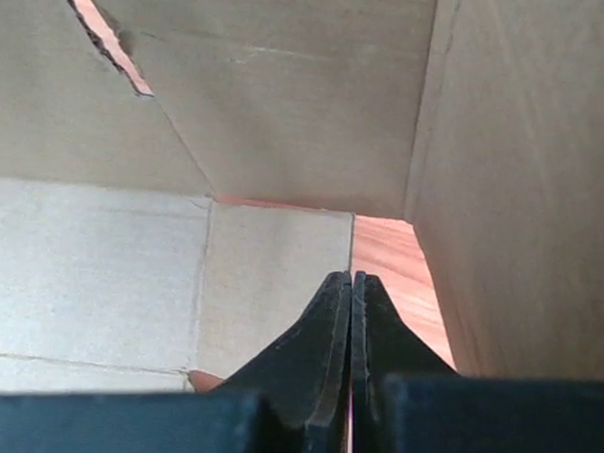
Q: How far apart, point to point, are the surface at [208, 269] and the surface at [520, 389]? Reply in plain English.
A: Straight-line distance, the surface at [208, 269] to the surface at [520, 389]: 19.8 centimeters.
Q: How far apart, point to point, are the surface at [288, 392] and the surface at [366, 362]? Reply in plain English.
A: Straight-line distance, the surface at [288, 392] to the surface at [366, 362]: 1.6 centimeters.
Q: How far apart, point to point, are the surface at [313, 349] and the surface at [292, 362]? Reply in plain English.
A: Straight-line distance, the surface at [313, 349] to the surface at [292, 362]: 0.6 centimeters.
Q: Camera-to-surface at [292, 362] range? Answer in a sentence.
A: The surface at [292, 362] sits 9.0 centimeters from the camera.
Q: Which lies at a shorter distance from the camera: the surface at [208, 269] or the surface at [313, 349]? Answer in a sentence.
A: Of the surface at [313, 349] and the surface at [208, 269], the one nearer the lens is the surface at [313, 349].
